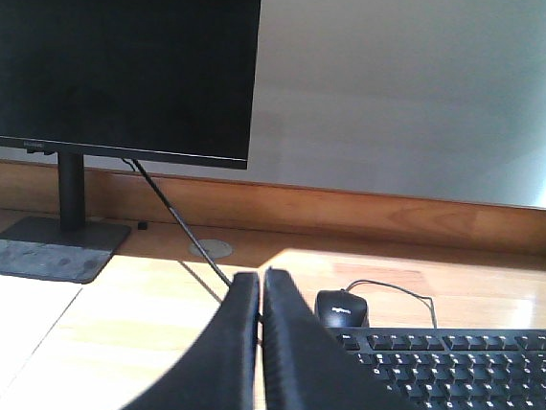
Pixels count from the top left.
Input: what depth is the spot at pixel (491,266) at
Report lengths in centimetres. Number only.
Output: 78.0
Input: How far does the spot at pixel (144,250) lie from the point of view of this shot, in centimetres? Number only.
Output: 70.4
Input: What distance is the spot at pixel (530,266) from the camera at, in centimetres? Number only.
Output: 79.5
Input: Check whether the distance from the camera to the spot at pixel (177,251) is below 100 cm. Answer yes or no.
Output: yes
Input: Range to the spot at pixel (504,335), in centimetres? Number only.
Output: 53.6
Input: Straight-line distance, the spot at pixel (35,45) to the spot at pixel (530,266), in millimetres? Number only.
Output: 804
